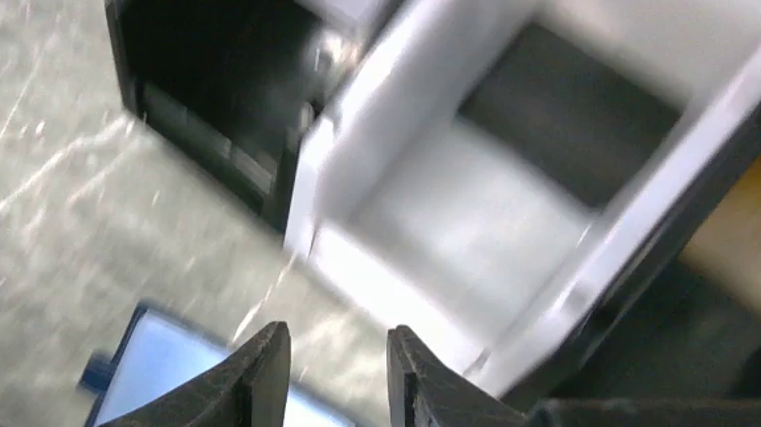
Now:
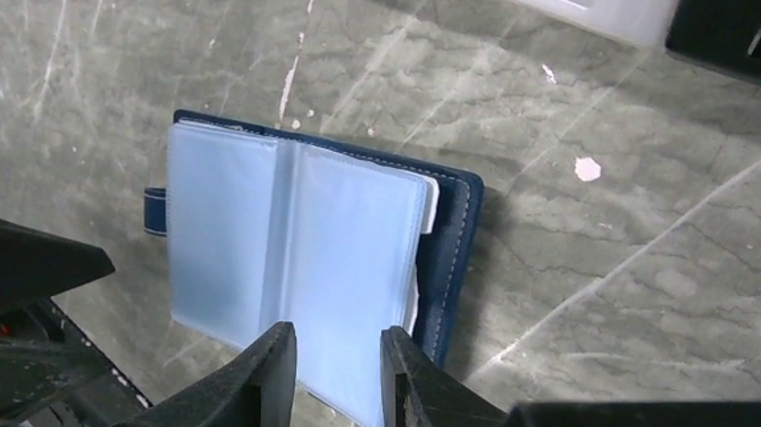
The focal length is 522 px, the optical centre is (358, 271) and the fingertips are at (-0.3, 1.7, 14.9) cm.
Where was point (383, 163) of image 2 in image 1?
[316, 400]
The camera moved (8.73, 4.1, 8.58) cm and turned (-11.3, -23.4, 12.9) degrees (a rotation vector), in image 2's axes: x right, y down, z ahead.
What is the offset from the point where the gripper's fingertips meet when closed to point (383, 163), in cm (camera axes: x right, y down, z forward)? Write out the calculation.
Same point in image 1: (316, 400)
Lens distortion: small
Corrected for the turn = (316, 400) rotated by (11.3, 23.4, -12.9) degrees = (552, 280)
Disparity in x = 552 − 383 = 169 px
Pixels from centre = 552 − 358 = 194 px
Depth = (focal length × move right − pixels from centre × move ahead) ÷ disparity = (522 × 8.73 − 194 × 8.58) ÷ 169 = (4557.06 − 1664.52) ÷ 169 = 2892.54 ÷ 169 = 17.1 cm
Right of the camera = (x − centre x) × depth ÷ focal length = (383 − 358) × 17.1 ÷ 522 = 0.8 cm
Down from the camera = (y − centre y) × depth ÷ focal length = (163 − 271) × 17.1 ÷ 522 = -3.5 cm
From the fingertips = (right, down, depth) − fingertips = (0.8, -3.5, 17.1) − (-0.3, 1.7, 14.9) = (1.1, -5.2, 2.2) cm
Between the fingers? no
